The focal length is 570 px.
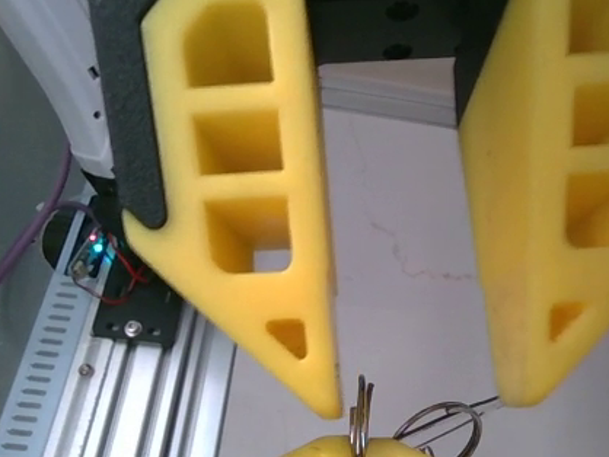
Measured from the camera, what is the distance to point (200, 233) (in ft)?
0.248

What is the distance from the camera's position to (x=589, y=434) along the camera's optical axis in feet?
1.605

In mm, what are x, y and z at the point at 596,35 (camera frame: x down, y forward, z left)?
(-26, 74, -39)

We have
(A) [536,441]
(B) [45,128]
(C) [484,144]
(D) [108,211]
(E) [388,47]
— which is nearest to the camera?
(C) [484,144]

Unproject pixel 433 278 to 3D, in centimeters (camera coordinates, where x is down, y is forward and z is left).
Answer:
(5.0, 56.4, -12.9)

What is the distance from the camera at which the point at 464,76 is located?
115mm

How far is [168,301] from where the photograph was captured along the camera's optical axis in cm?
52.1

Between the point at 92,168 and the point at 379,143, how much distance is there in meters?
0.337

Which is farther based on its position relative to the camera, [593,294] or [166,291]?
[166,291]

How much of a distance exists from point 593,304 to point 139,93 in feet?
0.212

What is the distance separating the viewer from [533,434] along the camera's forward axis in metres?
0.486

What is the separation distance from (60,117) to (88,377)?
219mm

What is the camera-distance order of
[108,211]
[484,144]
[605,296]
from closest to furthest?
[605,296]
[484,144]
[108,211]

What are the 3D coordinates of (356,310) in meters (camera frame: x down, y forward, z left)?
(0.078, 0.539, -0.050)

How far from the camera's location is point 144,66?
0.242ft

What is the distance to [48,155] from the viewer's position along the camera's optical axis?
602mm

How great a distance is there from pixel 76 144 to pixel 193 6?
1.202 ft

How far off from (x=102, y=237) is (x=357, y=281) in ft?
0.789

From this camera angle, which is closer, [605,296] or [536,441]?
[605,296]

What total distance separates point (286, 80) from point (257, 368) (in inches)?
17.92

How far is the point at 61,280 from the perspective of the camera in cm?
53.3

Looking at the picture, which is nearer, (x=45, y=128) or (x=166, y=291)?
(x=166, y=291)

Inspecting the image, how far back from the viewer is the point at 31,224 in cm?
55.3
